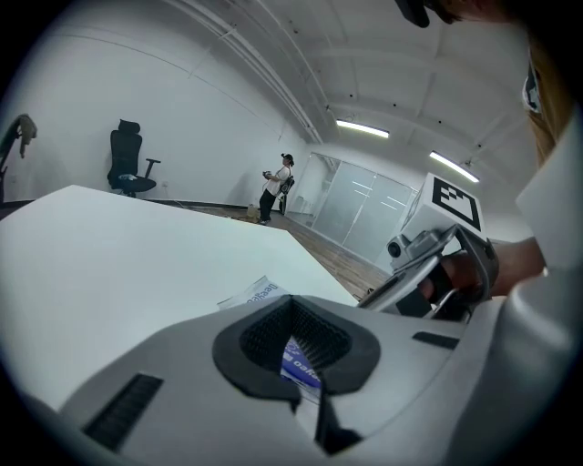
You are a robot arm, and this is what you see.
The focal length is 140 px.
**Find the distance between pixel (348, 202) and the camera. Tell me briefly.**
Looking through the camera, pixel (348, 202) is about 381.3 centimetres away.

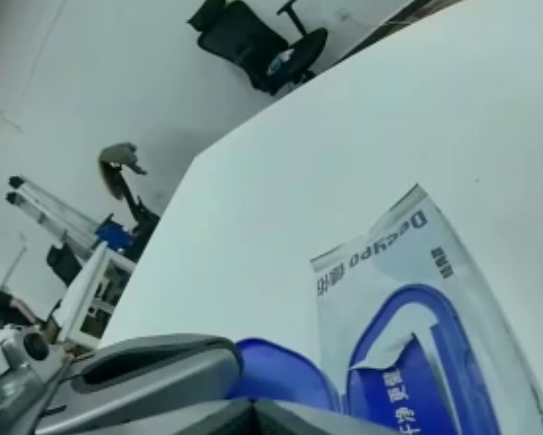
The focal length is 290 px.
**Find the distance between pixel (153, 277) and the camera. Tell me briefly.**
Looking through the camera, pixel (153, 277) is about 54.5 centimetres away.

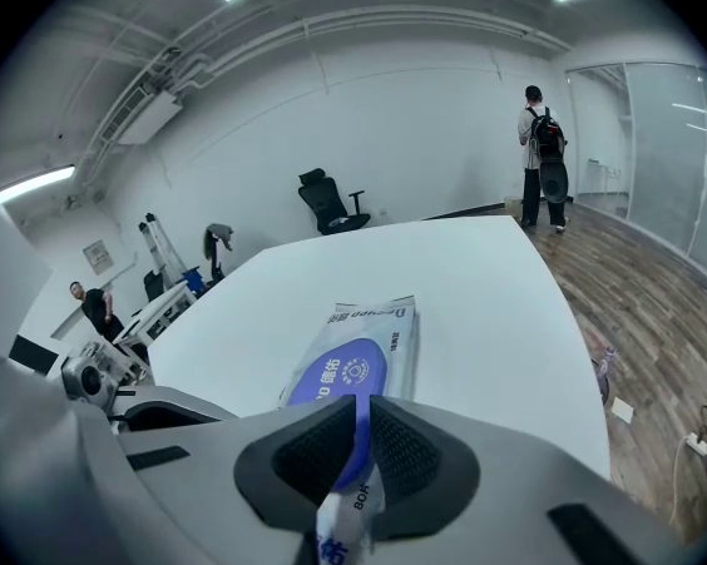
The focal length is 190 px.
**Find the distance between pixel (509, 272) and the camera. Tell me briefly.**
Looking through the camera, pixel (509, 272) is about 21.7 centimetres away.

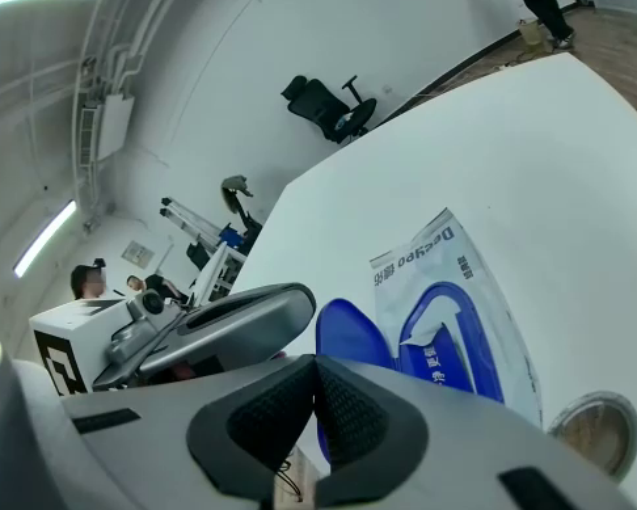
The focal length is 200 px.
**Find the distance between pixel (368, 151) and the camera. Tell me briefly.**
Looking through the camera, pixel (368, 151) is about 40.8 centimetres away.

